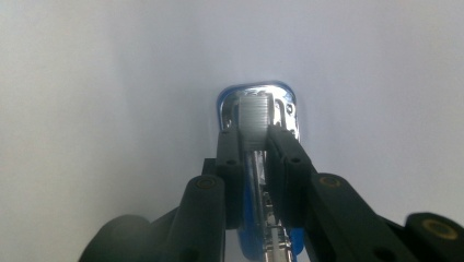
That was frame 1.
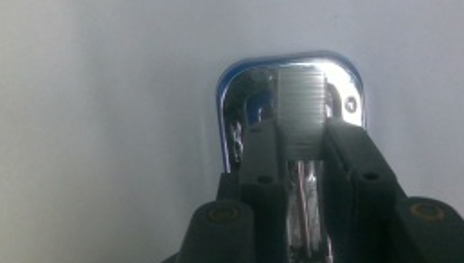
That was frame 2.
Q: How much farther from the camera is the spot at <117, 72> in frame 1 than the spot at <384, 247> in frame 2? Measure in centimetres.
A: 10.1 centimeters
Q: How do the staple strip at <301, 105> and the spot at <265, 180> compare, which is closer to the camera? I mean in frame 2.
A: The spot at <265, 180>
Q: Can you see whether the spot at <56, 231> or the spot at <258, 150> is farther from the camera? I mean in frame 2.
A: The spot at <56, 231>
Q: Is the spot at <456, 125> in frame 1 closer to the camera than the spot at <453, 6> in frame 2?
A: No
